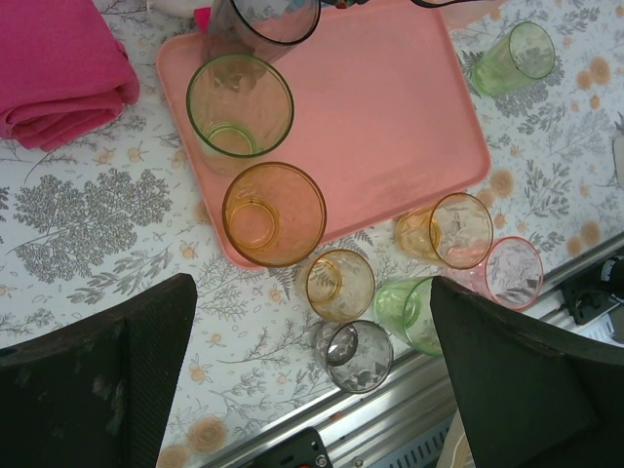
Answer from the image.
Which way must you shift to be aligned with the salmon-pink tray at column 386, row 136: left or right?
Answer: right
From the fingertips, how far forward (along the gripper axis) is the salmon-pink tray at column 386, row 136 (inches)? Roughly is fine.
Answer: 13 in
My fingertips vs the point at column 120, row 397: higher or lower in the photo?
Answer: higher
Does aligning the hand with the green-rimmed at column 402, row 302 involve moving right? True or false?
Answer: true
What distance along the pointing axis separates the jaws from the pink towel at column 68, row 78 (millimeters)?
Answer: 228 mm
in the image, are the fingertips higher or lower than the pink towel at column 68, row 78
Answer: lower
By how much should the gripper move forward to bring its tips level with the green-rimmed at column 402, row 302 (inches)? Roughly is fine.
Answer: 5 in
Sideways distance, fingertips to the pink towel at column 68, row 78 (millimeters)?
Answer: left 210 mm
